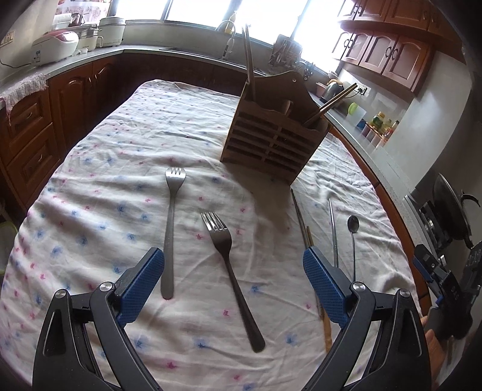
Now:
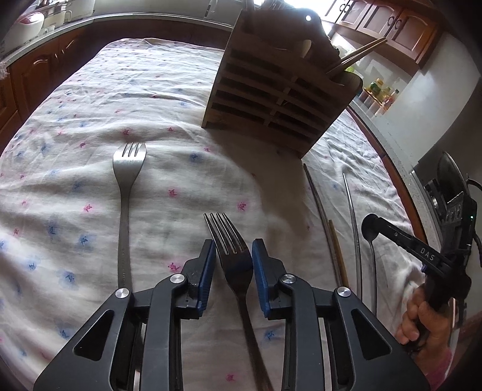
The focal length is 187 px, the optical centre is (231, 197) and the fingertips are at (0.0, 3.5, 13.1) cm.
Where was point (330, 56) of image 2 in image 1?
[310, 108]
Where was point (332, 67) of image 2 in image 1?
[311, 116]
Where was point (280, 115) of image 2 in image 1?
[272, 153]
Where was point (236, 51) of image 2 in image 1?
[242, 113]
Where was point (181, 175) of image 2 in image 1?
[206, 189]
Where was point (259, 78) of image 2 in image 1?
[257, 130]
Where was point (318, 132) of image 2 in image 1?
[300, 165]
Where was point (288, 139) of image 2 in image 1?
[278, 170]
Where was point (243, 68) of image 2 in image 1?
[246, 123]
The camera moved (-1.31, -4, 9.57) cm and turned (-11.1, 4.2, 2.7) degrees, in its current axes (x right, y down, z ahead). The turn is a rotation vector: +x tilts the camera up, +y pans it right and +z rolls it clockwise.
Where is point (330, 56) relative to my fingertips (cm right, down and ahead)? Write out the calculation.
Match in image 1: (310, 108)
Lens distortion: too large to triangulate
Depth ≈ 16.0 cm
Right of the camera ≈ 12.5 cm
Down from the camera ≈ -17.9 cm
Offset = (right, down, depth) − fingertips = (12.5, -17.9, 16.0) − (0.0, 3.5, 13.1) = (12.5, -21.4, 2.9) cm
Between the fingers? no
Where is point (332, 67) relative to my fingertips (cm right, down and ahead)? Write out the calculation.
Match in image 1: (311, 116)
Lens distortion: too large to triangulate
Depth ≈ 16.7 cm
Right of the camera ≈ 12.8 cm
Down from the camera ≈ -16.4 cm
Offset = (right, down, depth) − fingertips = (12.8, -16.4, 16.7) − (0.0, 3.5, 13.1) = (12.8, -19.9, 3.6) cm
Between the fingers? no
